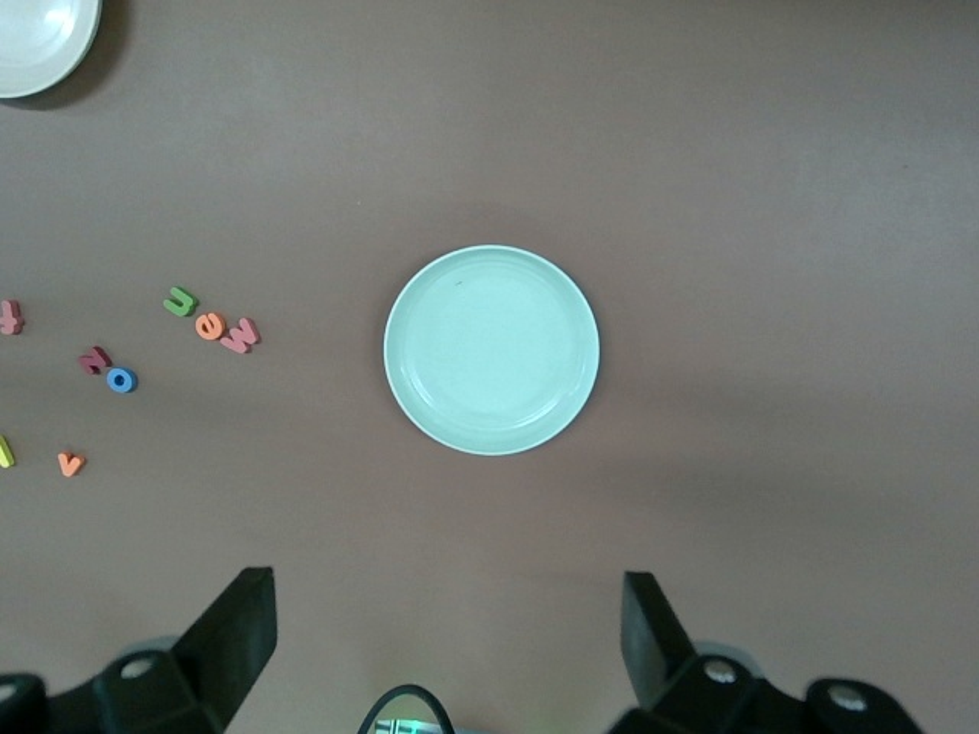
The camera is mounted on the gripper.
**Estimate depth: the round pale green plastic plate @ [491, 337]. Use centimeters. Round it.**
I'd estimate 56 centimetres.

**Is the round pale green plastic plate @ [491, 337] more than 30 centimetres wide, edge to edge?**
no

